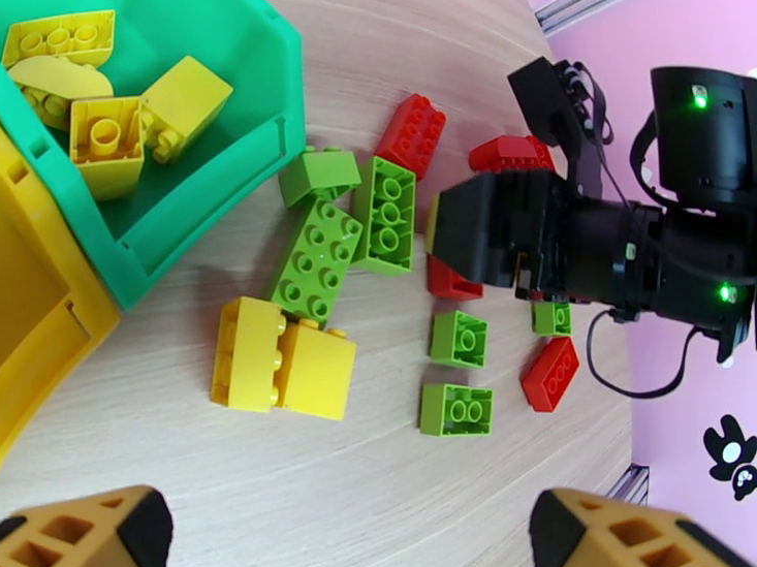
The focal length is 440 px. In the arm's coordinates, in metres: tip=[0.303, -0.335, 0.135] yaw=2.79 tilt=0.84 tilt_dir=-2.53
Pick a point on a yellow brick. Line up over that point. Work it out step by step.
Yellow brick: pixel (247, 356)
Where the gripper would land: (208, 443)
Error right in the image ~ 0.008 m
Error up in the image ~ 0.041 m
Image right, in the arm's axes = (cos(yaw), sin(yaw)) = (cos(2.79), sin(2.79)) = (-0.939, 0.344)
Image up, in the arm's axes = (-sin(yaw), cos(yaw)) = (-0.344, -0.939)
Move = error right * image right + error up * image up = 0.008 * (-0.939, 0.344) + 0.041 * (-0.344, -0.939) = (-0.022, -0.036) m
New position = tip + move = (0.303, -0.335) + (-0.022, -0.036) = (0.281, -0.371) m
Length of the move = sqrt((-0.022)**2 + (-0.036)**2) = 0.042 m
Lined up to begin with (within 0.02 m)? 0.042 >= 0.02, so no
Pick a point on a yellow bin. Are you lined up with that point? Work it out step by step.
Yellow bin: pixel (21, 308)
Where the gripper would land: (208, 443)
Error right in the image ~ -0.096 m
Error up in the image ~ 0.056 m
Image right, in the arm's axes = (cos(yaw), sin(yaw)) = (cos(2.79), sin(2.79)) = (-0.939, 0.344)
Image up, in the arm's axes = (-sin(yaw), cos(yaw)) = (-0.344, -0.939)
Move = error right * image right + error up * image up = -0.096 * (-0.939, 0.344) + 0.056 * (-0.344, -0.939) = (0.071, -0.086) m
New position = tip + move = (0.303, -0.335) + (0.071, -0.086) = (0.374, -0.421) m
Length of the move = sqrt(0.071**2 + (-0.086)**2) = 0.112 m
Lined up (within 0.02 m)? 0.112 >= 0.02, so no
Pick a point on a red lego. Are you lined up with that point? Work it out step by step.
Red lego: pixel (411, 137)
Where the gripper would land: (208, 443)
Error right in the image ~ 0.112 m
Error up in the image ~ 0.185 m
Image right, in the arm's axes = (cos(yaw), sin(yaw)) = (cos(2.79), sin(2.79)) = (-0.939, 0.344)
Image up, in the arm's axes = (-sin(yaw), cos(yaw)) = (-0.344, -0.939)
Move = error right * image right + error up * image up = 0.112 * (-0.939, 0.344) + 0.185 * (-0.344, -0.939) = (-0.169, -0.135) m
New position = tip + move = (0.303, -0.335) + (-0.169, -0.135) = (0.134, -0.470) m
Length of the move = sqrt((-0.169)**2 + (-0.135)**2) = 0.216 m
Lined up (within 0.02 m)? 0.216 >= 0.02, so no
